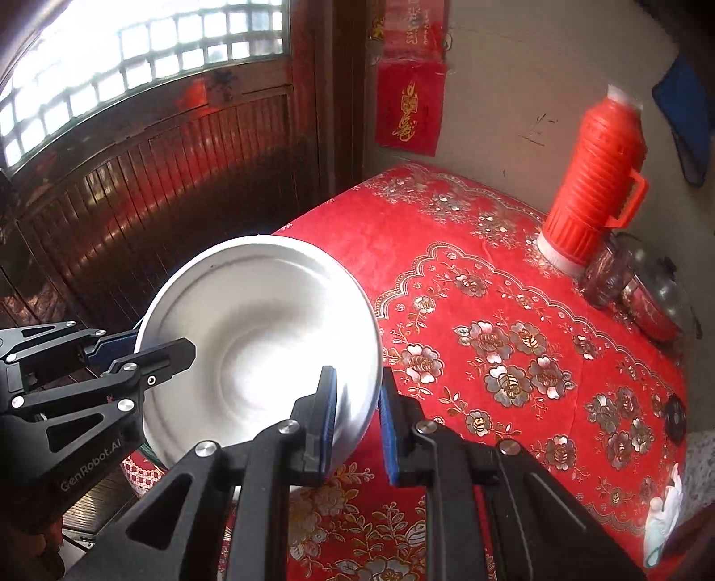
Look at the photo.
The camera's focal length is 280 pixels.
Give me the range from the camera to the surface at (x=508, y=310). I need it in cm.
32.3 cm
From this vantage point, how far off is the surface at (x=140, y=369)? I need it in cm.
9.6 cm
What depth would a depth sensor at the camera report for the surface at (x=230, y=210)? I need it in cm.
55.5 cm
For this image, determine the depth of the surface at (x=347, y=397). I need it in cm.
10.9 cm
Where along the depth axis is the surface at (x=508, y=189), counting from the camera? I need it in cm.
54.7 cm
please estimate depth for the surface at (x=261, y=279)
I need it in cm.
15.2 cm
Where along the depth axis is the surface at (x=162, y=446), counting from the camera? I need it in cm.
9.9 cm
